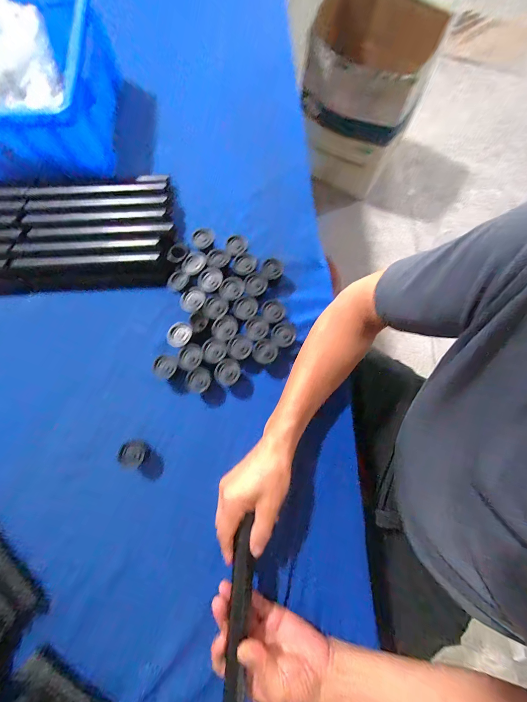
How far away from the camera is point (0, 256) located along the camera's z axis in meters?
0.43

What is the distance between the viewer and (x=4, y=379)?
443mm

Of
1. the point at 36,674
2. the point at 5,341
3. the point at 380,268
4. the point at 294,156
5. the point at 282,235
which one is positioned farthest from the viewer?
the point at 282,235

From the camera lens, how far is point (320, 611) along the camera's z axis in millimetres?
366

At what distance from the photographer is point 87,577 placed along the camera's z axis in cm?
38.8

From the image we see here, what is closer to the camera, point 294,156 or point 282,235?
point 294,156

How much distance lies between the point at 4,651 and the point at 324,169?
1.48 meters

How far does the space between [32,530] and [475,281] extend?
2.030 ft

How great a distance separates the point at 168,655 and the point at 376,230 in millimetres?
1376

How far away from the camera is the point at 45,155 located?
0.45 metres

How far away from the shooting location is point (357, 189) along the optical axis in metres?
1.28

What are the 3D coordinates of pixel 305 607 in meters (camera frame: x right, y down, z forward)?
(0.055, 0.338, 0.366)

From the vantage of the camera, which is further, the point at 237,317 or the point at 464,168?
the point at 464,168

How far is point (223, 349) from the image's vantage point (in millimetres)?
404

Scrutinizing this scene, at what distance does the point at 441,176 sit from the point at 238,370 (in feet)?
5.14

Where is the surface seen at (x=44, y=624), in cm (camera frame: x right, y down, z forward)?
(-28.2, 35.3, 36.1)

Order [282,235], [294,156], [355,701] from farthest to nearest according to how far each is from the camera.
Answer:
1. [282,235]
2. [294,156]
3. [355,701]

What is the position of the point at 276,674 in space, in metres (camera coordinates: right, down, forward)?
(0.014, 0.337, 0.290)

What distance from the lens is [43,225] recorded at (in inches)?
16.95

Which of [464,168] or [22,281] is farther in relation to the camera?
[464,168]

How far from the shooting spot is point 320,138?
1.01 metres

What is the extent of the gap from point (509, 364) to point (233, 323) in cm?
31.0

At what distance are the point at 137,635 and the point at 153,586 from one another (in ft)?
0.17
